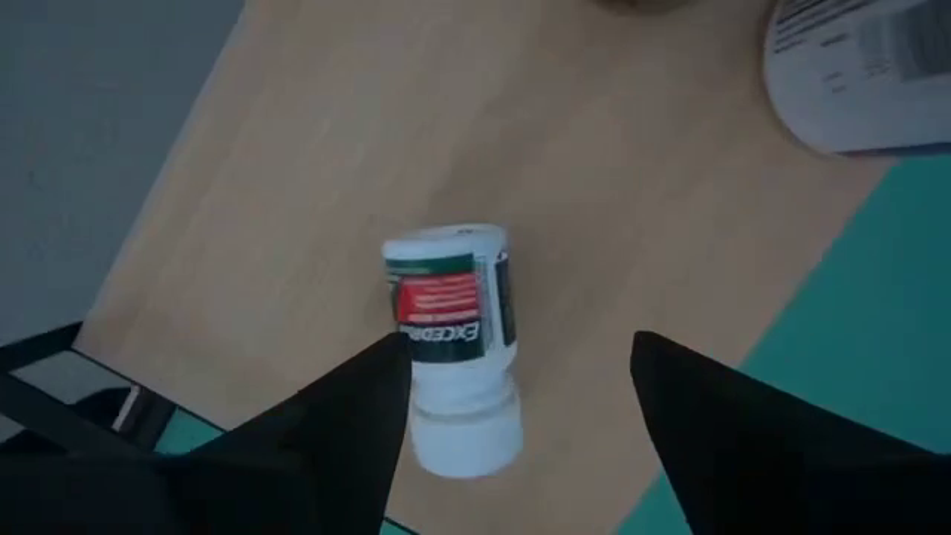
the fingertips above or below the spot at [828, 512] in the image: above
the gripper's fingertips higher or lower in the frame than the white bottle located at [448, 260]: lower
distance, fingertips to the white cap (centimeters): 4
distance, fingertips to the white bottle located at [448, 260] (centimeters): 3
